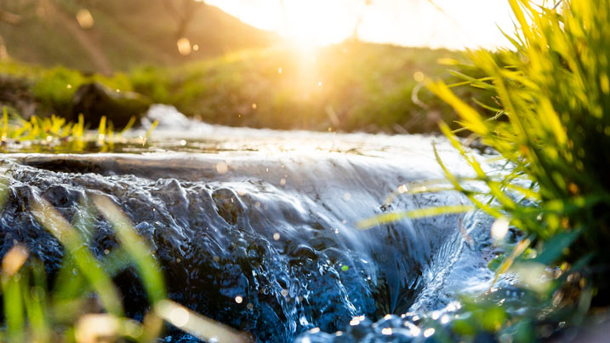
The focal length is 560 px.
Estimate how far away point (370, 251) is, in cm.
90.5
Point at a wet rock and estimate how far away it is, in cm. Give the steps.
Position in the image: (108, 105)
Opposite edges: (72, 101), (147, 109)
Apparent size = sqrt((147 - 72)**2 + (109 - 101)**2) = 75 px
True size ~ 29.0 cm
Depth = focal length * true size / apparent size = 560 * 29.0 / 75 = 216.5 cm
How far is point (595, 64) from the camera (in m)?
0.718
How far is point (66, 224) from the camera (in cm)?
83.5
